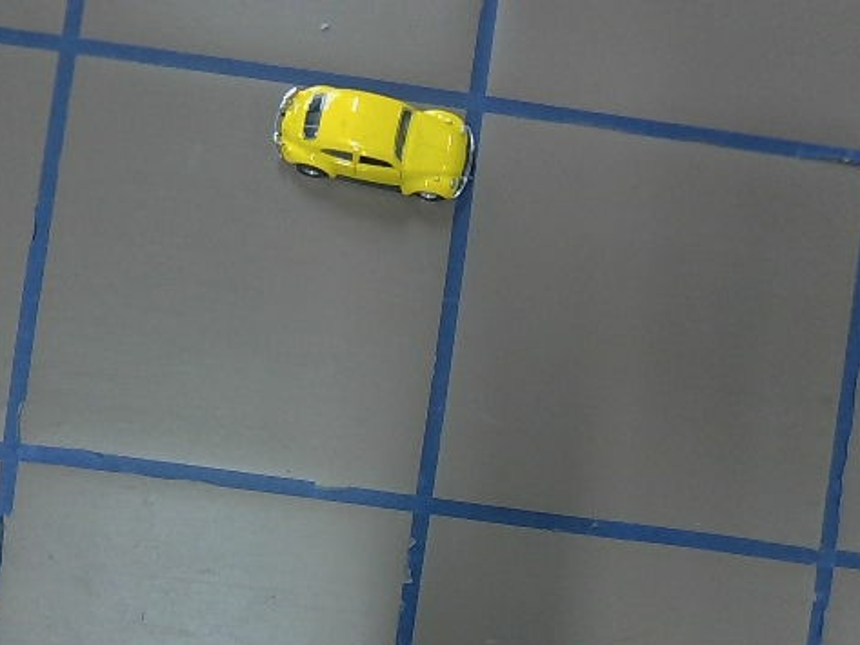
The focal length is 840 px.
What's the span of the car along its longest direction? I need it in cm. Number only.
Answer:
11.2
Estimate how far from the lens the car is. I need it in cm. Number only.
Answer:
45.6
